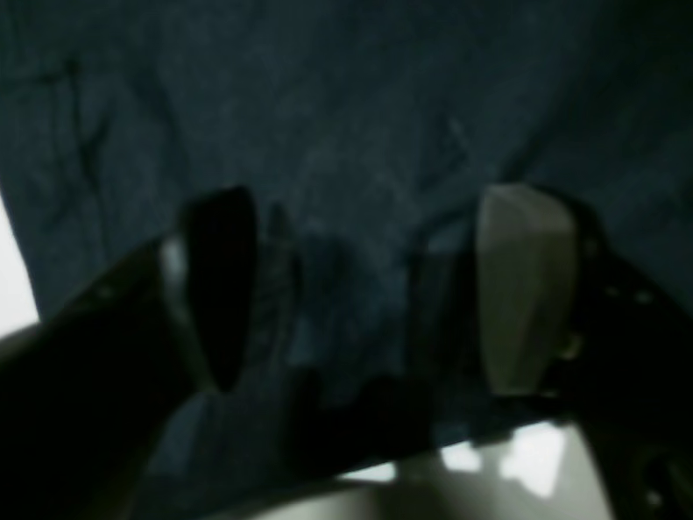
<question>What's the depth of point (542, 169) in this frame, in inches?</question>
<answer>4.2</answer>
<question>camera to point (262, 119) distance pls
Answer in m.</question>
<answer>0.127</answer>
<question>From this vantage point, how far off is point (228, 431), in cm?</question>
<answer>12.4</answer>
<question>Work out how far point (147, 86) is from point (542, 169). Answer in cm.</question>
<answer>11.1</answer>
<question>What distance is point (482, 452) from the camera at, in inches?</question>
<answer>4.1</answer>
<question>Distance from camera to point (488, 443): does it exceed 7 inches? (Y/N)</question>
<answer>N</answer>
